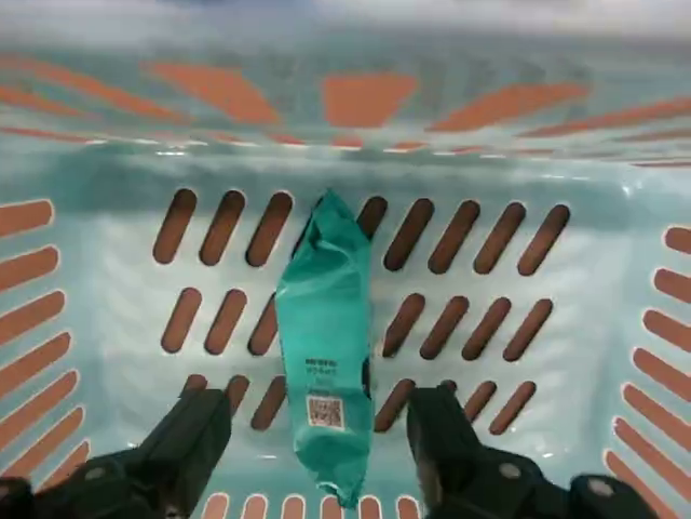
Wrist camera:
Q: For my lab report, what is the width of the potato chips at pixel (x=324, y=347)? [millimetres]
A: 35 millimetres
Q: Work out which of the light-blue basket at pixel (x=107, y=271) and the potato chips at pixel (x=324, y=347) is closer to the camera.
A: The potato chips
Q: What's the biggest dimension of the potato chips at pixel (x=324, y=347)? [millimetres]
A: 128 millimetres
